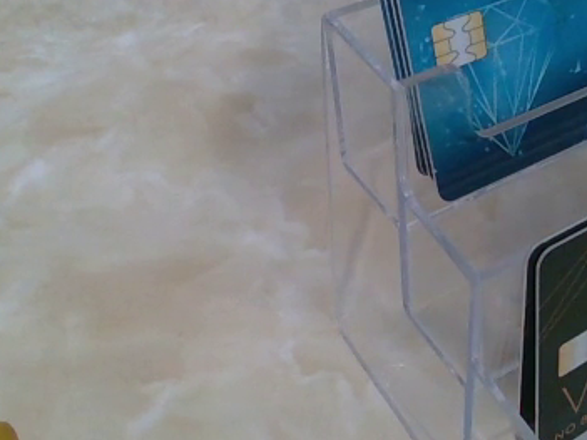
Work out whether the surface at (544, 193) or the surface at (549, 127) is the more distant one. Farther: the surface at (544, 193)
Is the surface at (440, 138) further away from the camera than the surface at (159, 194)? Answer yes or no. no
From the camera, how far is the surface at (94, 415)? I'd estimate 17.3 cm.
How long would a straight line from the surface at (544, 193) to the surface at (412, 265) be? Roughly 5.5 cm in a straight line.
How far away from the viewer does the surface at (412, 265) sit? Depth: 19.9 cm.
